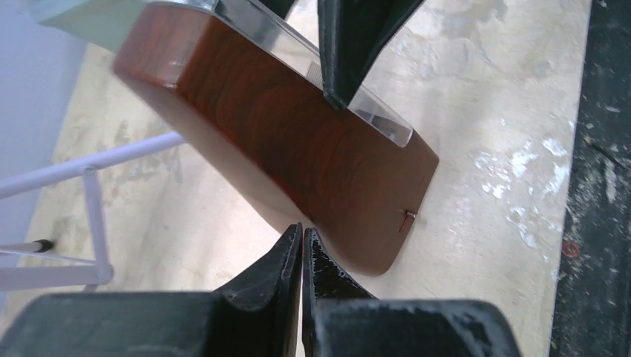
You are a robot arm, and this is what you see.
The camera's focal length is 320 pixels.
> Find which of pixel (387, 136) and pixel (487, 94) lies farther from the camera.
pixel (487, 94)
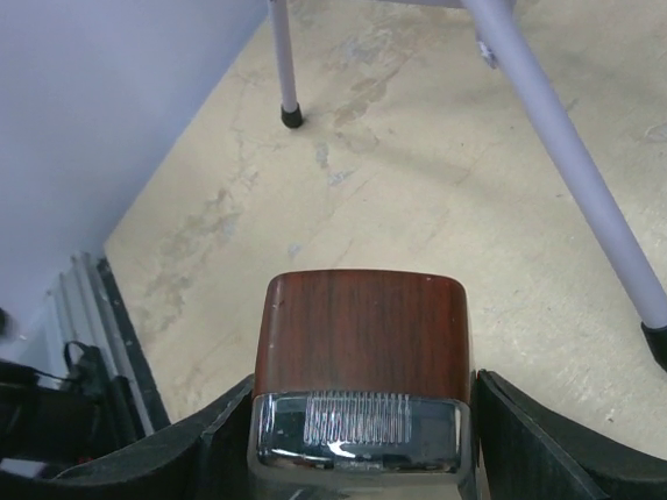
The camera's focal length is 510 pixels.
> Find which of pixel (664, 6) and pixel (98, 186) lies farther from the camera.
pixel (98, 186)
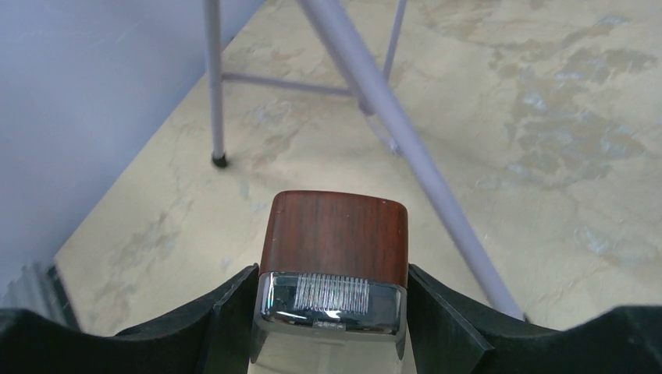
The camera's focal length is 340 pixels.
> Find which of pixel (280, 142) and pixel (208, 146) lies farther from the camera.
pixel (208, 146)
